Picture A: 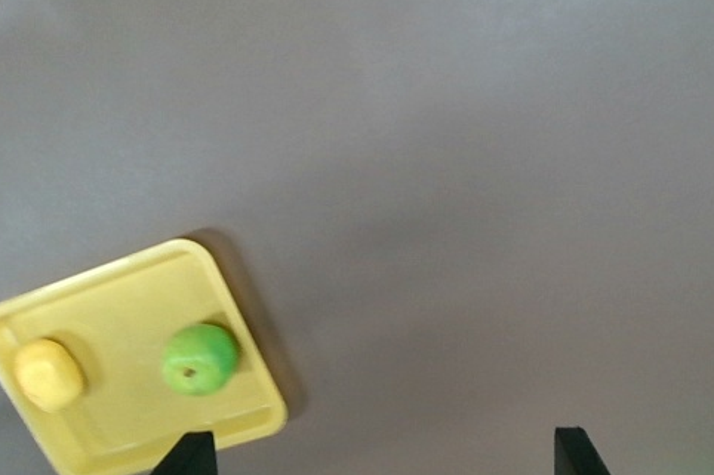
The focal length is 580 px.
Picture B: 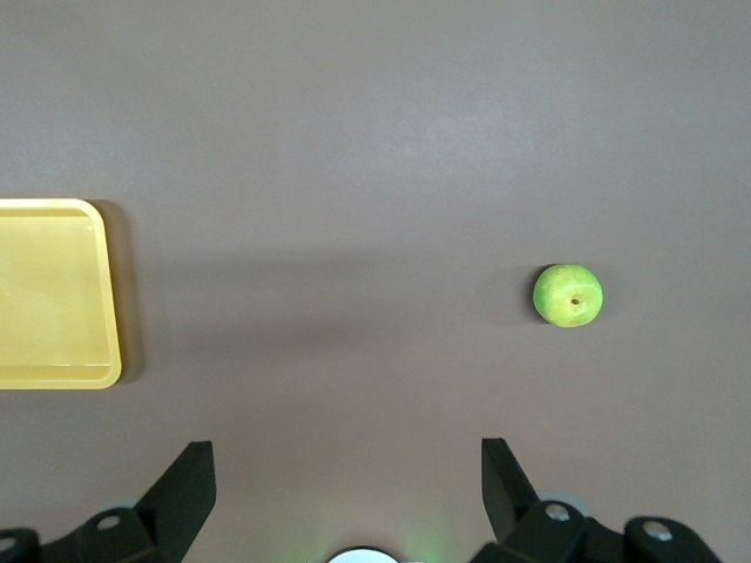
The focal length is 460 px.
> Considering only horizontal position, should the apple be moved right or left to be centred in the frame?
Left
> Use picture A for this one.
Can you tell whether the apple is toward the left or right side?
Left
